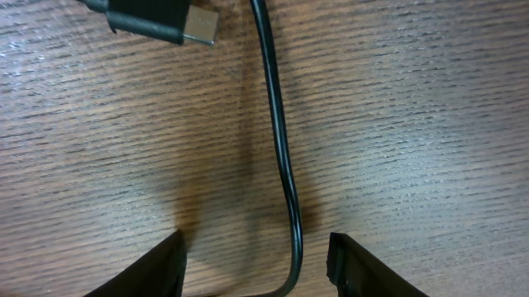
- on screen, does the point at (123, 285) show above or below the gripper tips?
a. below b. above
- a
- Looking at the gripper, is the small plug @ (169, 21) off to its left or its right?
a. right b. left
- b
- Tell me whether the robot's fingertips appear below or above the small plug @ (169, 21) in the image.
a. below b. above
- a
